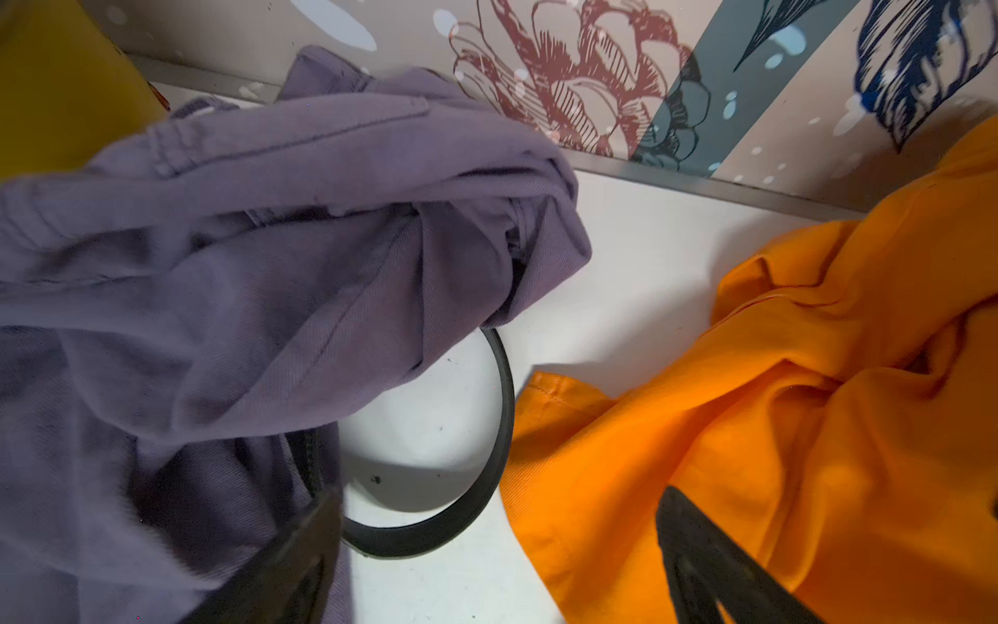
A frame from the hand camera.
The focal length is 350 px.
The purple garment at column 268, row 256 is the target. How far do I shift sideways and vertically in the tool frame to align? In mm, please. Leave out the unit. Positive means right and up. -101, 36
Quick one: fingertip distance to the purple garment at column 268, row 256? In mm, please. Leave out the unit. 138
